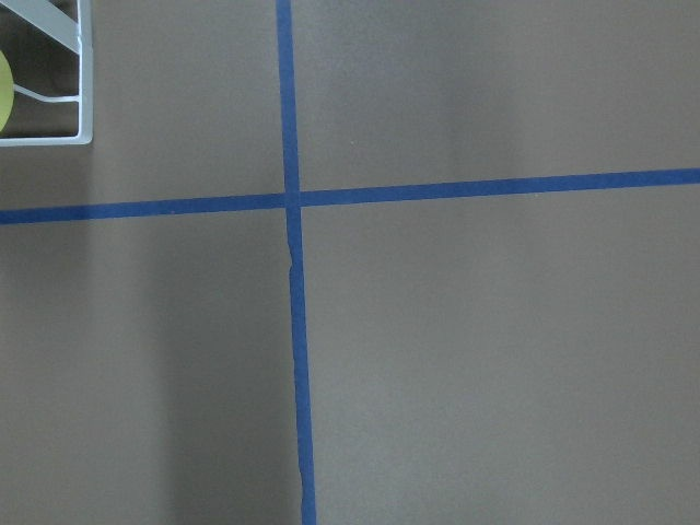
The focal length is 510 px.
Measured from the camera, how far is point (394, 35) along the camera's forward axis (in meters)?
0.335

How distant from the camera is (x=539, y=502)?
0.334 meters

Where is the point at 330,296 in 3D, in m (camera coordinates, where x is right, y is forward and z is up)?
(-0.014, 0.338, -0.024)

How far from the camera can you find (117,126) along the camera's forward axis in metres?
0.341

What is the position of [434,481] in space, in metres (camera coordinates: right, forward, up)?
(0.056, 0.337, -0.147)

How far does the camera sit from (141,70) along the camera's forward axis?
0.340m

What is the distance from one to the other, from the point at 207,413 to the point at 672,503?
0.314m

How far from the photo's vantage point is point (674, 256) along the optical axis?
0.330 m

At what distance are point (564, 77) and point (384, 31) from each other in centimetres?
12.2

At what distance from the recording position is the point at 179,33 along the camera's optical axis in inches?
13.37

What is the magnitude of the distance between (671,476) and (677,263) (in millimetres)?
141

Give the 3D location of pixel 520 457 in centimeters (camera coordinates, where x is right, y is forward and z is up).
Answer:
(11.2, 33.5, -13.0)

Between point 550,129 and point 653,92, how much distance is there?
7.1 cm

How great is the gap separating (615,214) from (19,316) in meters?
0.406

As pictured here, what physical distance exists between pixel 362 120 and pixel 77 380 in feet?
0.858

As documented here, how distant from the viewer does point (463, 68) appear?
1.093 ft

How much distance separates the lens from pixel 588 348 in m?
0.332

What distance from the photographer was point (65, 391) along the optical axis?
345 millimetres
